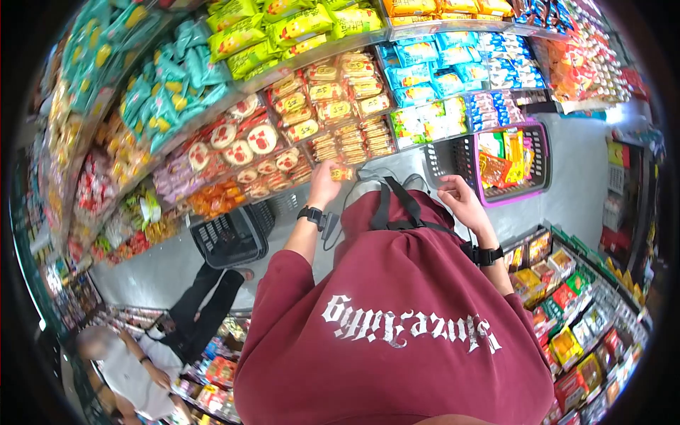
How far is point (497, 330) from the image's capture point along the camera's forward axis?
0.676ft

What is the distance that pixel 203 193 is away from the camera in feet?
2.539

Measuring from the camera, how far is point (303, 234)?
18.68 inches

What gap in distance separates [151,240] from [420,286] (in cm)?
139.3

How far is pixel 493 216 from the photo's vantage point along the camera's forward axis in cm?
129.4

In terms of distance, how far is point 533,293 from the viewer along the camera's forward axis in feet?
2.855

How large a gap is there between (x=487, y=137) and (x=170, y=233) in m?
1.737

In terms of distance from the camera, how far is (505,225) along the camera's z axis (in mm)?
1262

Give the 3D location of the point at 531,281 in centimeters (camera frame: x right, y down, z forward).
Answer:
(123.6, 44.7, 94.0)

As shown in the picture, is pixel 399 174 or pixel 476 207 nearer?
pixel 476 207

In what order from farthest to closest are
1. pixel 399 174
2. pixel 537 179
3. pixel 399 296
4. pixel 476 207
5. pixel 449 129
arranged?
pixel 399 174 > pixel 537 179 > pixel 449 129 > pixel 476 207 > pixel 399 296

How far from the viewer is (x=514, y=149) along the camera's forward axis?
813 mm

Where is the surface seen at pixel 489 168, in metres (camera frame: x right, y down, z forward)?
(0.771, -0.222, 0.915)

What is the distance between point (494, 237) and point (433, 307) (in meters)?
0.242

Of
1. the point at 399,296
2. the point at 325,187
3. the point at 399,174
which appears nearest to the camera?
the point at 399,296

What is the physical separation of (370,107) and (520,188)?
96.1 cm

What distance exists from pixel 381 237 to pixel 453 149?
3.285ft

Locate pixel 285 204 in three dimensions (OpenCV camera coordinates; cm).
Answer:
(-39.5, -5.0, 152.8)

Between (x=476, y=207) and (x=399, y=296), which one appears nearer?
(x=399, y=296)

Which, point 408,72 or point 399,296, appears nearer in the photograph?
point 399,296

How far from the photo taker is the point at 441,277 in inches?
11.70

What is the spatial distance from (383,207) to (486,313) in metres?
0.308

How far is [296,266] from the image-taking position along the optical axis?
392 millimetres
